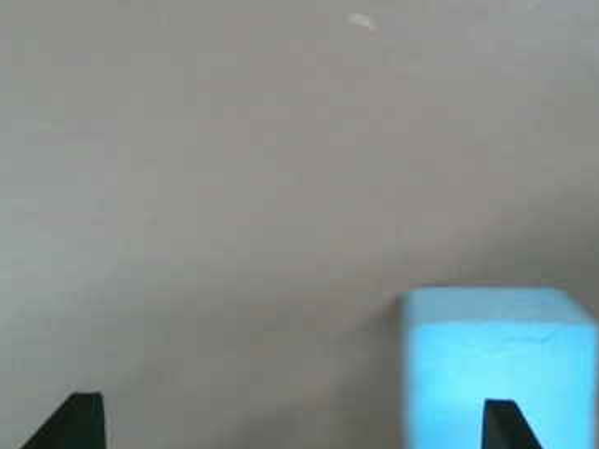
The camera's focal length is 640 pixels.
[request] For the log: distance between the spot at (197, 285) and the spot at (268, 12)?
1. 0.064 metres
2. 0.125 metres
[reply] 2. 0.125 metres
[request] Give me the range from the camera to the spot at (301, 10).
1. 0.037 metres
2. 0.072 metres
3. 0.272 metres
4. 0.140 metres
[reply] 3. 0.272 metres
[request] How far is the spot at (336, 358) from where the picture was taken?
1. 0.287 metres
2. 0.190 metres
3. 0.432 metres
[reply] 1. 0.287 metres
